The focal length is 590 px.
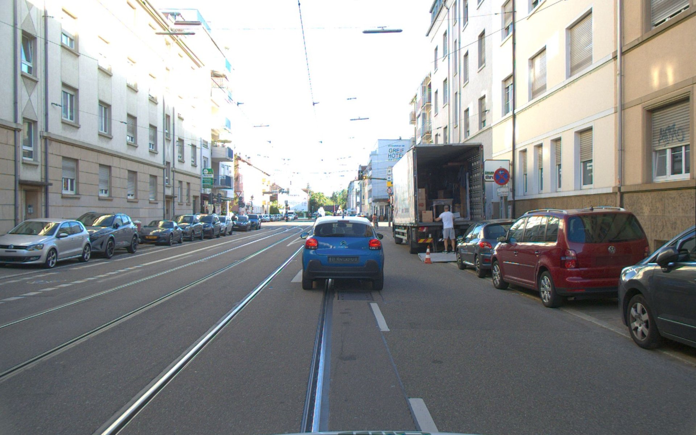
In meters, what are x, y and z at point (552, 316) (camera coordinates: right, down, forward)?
(3.07, 1.51, 9.04)

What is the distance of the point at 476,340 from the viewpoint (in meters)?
7.32

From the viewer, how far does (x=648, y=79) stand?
1425cm

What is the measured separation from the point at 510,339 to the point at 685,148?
8.45 metres

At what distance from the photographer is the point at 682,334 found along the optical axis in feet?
21.2

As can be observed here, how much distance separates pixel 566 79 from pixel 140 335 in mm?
16261

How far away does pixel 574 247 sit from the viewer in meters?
9.71

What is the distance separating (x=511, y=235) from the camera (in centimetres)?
1236

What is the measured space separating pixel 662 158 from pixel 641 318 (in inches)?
326

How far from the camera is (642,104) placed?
14506mm

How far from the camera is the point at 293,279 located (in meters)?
13.7

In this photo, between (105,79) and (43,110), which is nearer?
(43,110)

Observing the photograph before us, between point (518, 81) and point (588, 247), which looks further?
point (518, 81)

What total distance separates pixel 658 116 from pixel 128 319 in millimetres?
12604

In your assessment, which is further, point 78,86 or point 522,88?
point 78,86

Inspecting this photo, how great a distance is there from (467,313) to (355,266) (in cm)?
285

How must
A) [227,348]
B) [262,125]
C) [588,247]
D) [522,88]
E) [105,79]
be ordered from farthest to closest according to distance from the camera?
[262,125] > [105,79] > [522,88] > [588,247] > [227,348]

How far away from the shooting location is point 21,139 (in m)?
23.1

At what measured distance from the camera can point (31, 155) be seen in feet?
80.3

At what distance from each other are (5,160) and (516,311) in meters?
20.3

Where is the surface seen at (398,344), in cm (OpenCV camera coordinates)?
(53, 149, 702)

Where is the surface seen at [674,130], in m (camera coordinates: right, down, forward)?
(7.37, -1.83, 13.44)

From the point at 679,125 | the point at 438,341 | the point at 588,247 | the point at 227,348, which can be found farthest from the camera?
the point at 679,125
